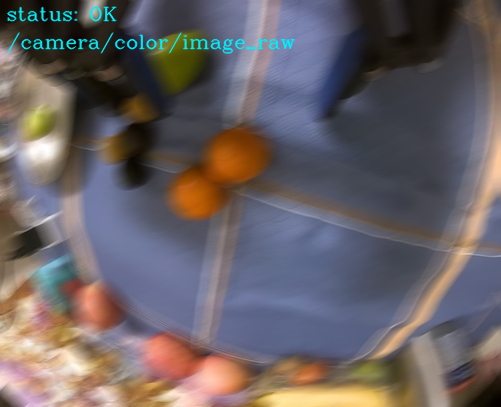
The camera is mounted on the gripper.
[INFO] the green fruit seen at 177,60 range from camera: 4.0 inches
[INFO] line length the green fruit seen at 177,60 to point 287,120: 3.1 inches
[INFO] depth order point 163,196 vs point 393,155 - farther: Point 163,196
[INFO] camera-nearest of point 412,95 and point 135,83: Point 135,83
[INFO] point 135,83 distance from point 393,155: 6.0 inches
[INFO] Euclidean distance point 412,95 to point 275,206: 5.0 inches
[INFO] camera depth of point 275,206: 5.8 inches
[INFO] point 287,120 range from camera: 5.0 inches
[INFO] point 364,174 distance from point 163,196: 6.1 inches
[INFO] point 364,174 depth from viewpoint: 5.0 inches
